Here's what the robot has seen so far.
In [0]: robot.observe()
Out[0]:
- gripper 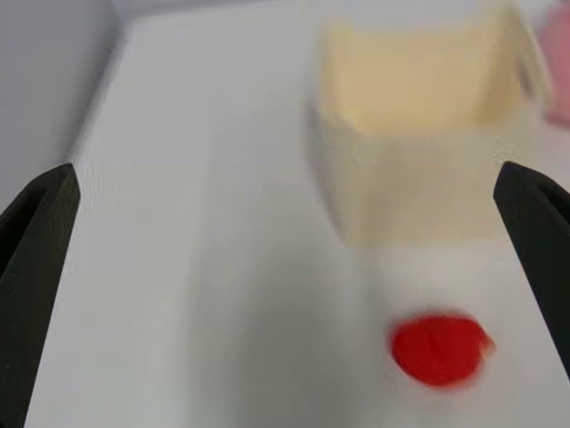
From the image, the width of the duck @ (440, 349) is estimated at 4.8 centimetres.
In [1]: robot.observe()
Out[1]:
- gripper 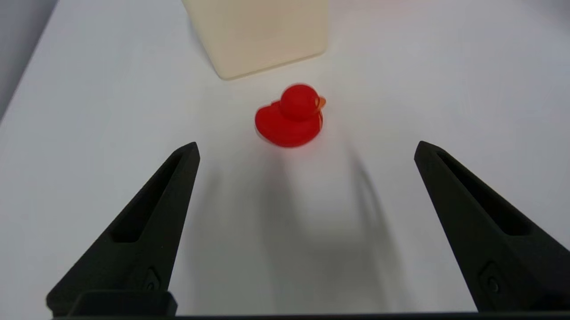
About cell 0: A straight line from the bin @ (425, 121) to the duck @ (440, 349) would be 16.1 centimetres long.
